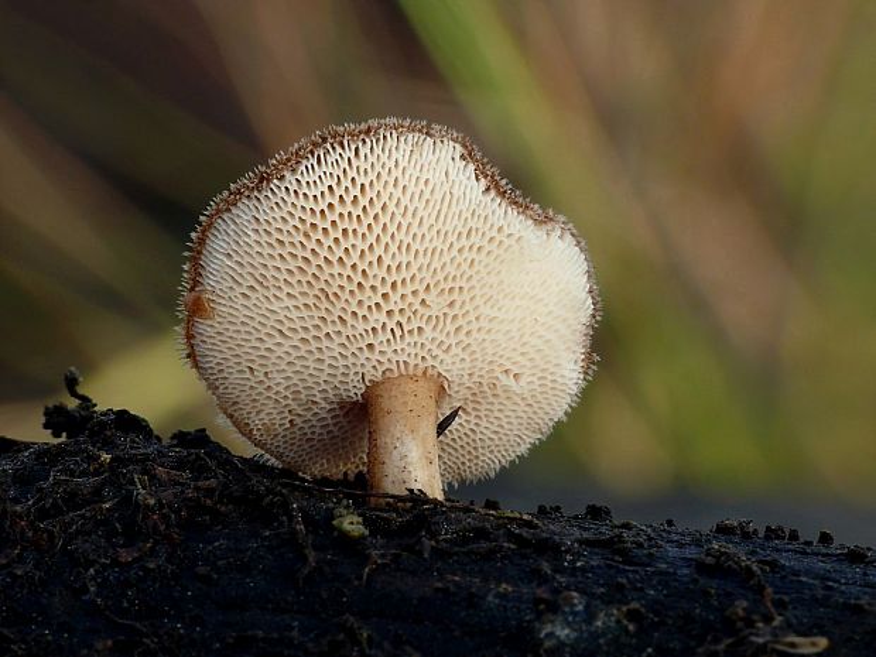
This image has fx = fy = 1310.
Ignore everything else; how wide is the mushroom cap?
Answer: 1.2 in
Estimate the distance from the camera to the mushroom stem.
Answer: 4.0 in
Looking at this photo, what's the depth of the mushroom cap?
Answer: 3.8 in
